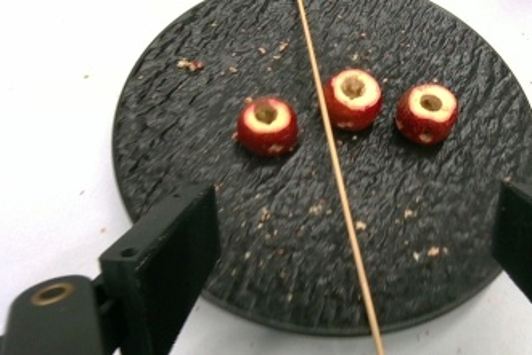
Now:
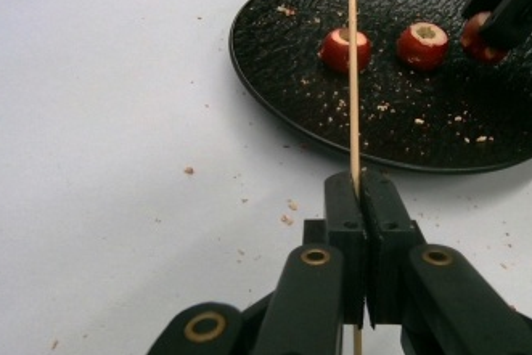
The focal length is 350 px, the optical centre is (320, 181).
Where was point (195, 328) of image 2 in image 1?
on the gripper
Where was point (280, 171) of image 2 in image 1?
[197, 320]
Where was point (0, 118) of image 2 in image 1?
out of view
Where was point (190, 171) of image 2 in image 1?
hidden
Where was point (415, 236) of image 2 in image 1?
on the gripper
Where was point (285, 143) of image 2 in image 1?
hidden
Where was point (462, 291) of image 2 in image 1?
on the gripper
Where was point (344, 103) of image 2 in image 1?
[268, 213]
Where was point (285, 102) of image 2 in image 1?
hidden
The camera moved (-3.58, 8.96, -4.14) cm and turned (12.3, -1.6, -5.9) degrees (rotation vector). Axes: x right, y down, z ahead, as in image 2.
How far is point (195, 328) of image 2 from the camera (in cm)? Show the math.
Same point in image 1: it moves with the camera, so can't triangulate
Estimated depth: about 5.8 cm
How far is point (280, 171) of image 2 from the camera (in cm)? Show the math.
Same point in image 1: (197, 320)
Lens distortion: small
Corrected for the turn = (197, 320) rotated by (-12.3, 1.6, 5.9) degrees = (175, 399)
Disparity in y = 399 - 171 = 228 px
Pixels from centre = 399 - 181 = 218 px
Depth = (focal length * move down - pixels from centre * move ahead) / disparity = (350 * 8.96 - 218 * (-4.14)) / 228 = (3136 - (-902.52)) / 228 = 4038.52 / 228 = 17.7 cm
